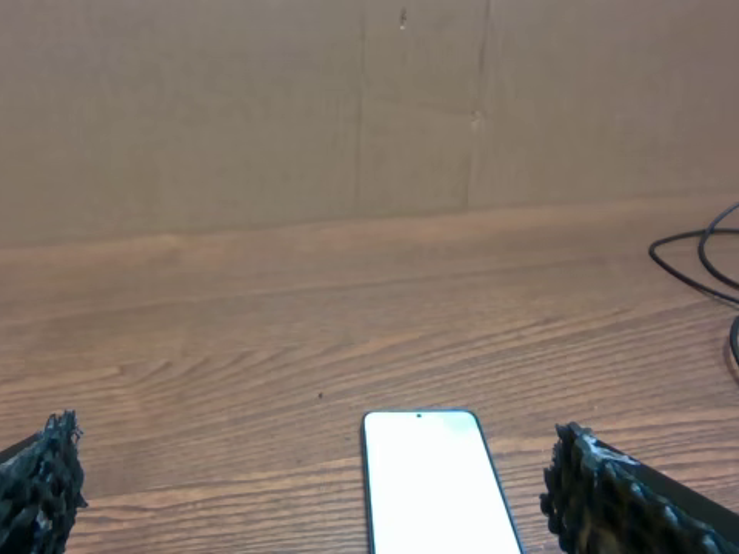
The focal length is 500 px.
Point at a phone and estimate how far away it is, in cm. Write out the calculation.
Pixel: (438, 507)
Edge pixels: (367, 484), (498, 480)
Size in the image = √((498 - 367)² + (484 - 480)²) = 131 px
Actual size ≈ 7.5 cm
Depth = focal length × actual size / size in the image = 500 × 7.5 / 131 = 28.6 cm
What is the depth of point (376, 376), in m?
0.38
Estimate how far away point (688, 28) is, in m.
0.60
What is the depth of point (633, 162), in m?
0.68
